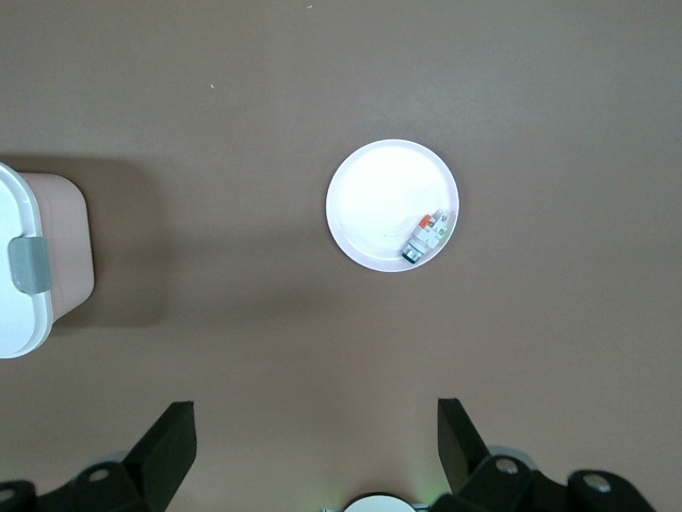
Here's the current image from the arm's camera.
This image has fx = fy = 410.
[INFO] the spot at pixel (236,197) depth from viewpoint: 594 mm
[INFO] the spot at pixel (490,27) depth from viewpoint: 537 mm
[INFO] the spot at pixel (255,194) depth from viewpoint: 593 mm
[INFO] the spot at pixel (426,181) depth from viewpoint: 576 mm
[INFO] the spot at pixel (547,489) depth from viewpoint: 102 mm
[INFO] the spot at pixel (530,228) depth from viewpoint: 593 mm
